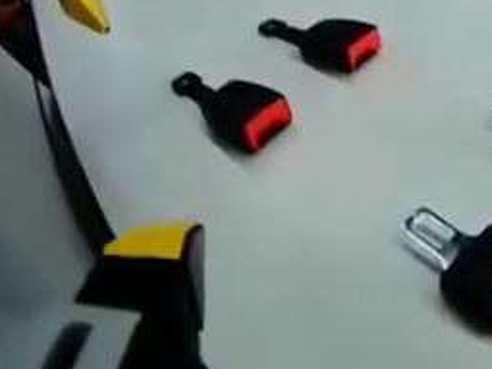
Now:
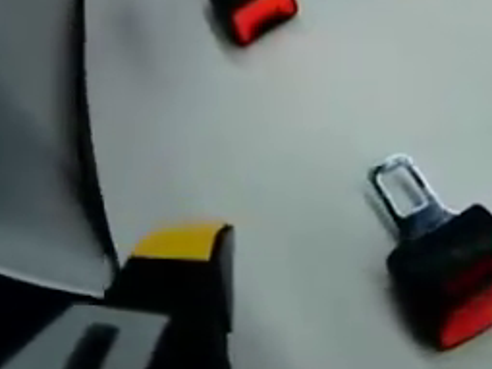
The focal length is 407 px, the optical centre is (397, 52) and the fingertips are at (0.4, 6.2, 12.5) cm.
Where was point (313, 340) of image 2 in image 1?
[388, 354]
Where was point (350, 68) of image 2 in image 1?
[350, 156]
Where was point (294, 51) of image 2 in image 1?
[297, 151]
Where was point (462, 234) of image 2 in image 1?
[488, 244]
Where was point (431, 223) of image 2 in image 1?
[461, 246]
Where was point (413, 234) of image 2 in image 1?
[451, 257]
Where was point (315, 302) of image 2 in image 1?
[386, 328]
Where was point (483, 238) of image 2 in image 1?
out of view
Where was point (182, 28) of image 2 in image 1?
[185, 145]
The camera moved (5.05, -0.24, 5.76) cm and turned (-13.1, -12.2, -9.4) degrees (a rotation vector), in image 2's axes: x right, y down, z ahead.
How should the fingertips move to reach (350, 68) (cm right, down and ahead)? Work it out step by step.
In image 1: (350, 156)
Lens distortion: small
Without the rotation = (350, 156) rotated by (13.1, 12.2, 9.4) degrees = (429, 59)
Shift in x = 429 - 350 = 79 px
Pixels from centre = 429 - 397 = 32 px
Depth = (focal length · move right - pixels from centre · move ahead) / shift = (407 · 5.05 - 32 · 5.76) / 79 = (2055.35 - 184.32) / 79 = 1871.03 / 79 = 23.7 cm
Right of the camera = (x - centre x) · depth / focal length = (350 - 397) · 23.7 / 407 = -2.7 cm
Down from the camera = (y - centre y) · depth / focal length = (68 - 52) · 23.7 / 407 = 0.9 cm
From the fingertips = (right, down, depth) - fingertips = (-2.7, 0.9, 23.7) - (0.4, 6.2, 12.5) = (-3.1, -5.3, 11.2) cm
Between the fingers? no
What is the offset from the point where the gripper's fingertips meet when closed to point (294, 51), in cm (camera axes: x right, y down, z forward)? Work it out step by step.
In image 1: (297, 151)
Lens distortion: small
Without the rotation = (297, 151) rotated by (13.1, 12.2, 9.4) degrees = (380, 45)
Shift in x = 380 - 294 = 86 px
Pixels from centre = 380 - 397 = -17 px
Depth = (focal length · move right - pixels from centre · move ahead) / shift = (407 · 5.05 - (-17) · 5.76) / 86 = (2055.35 - (-97.92)) / 86 = 2153.27 / 86 = 25.0 cm
Right of the camera ≈ -6.5 cm
Down from the camera ≈ -0.1 cm
From the fingertips = (right, down, depth) - fingertips = (-6.5, -0.1, 25.0) - (0.4, 6.2, 12.5) = (-6.9, -6.3, 12.5) cm
Between the fingers? no
